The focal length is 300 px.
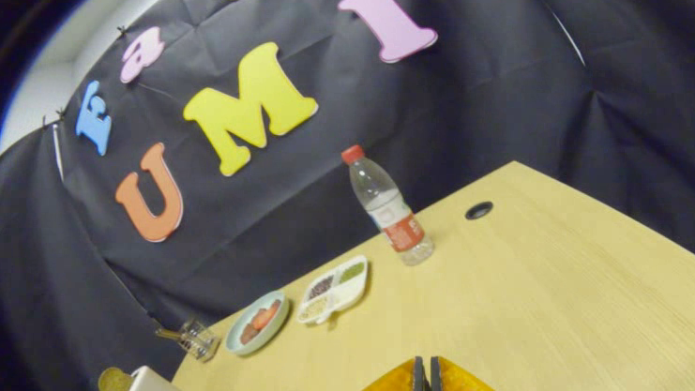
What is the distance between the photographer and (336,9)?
0.71 m

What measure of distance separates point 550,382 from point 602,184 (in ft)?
2.87

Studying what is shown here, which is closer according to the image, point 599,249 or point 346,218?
point 599,249

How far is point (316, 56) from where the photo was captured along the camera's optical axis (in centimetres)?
76.4

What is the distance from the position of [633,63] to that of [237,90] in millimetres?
1047

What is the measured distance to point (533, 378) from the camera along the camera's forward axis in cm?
16.6

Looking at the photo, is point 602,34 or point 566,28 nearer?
point 602,34

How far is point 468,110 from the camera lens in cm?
74.7

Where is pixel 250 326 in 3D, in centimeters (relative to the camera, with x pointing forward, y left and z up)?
(62.6, 25.2, -33.4)

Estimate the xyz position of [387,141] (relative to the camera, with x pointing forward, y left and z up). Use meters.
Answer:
(0.795, -0.102, 0.167)

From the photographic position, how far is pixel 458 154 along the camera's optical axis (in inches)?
30.86

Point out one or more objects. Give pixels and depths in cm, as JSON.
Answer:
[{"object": "tray", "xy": [335, 290], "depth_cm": 54.1}]

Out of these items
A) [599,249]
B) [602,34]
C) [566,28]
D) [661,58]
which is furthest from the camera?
[566,28]

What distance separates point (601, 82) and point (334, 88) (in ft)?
2.46

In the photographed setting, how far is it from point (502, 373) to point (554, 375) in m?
0.05

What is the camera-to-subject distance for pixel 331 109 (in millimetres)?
793

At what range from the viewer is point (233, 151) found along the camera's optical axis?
33.52 inches

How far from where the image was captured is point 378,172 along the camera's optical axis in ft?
1.50
